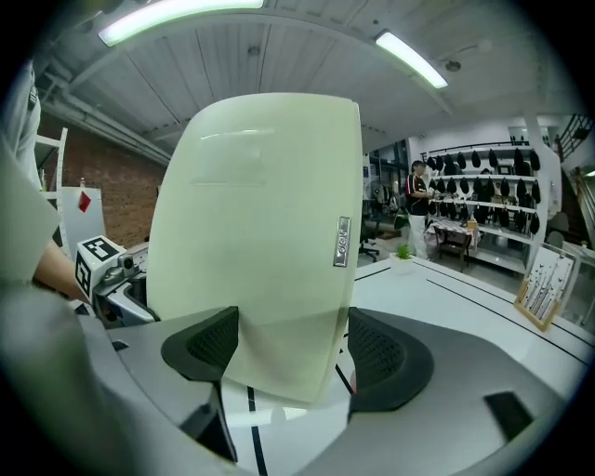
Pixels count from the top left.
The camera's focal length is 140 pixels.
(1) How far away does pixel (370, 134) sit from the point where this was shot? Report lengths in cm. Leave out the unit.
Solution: 298.8
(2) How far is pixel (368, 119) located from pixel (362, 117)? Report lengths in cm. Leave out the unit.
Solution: 18.7
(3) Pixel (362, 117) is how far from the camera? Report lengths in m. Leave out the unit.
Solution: 2.325
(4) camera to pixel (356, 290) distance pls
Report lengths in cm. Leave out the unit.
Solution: 29.5
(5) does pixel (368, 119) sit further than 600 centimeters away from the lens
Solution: no
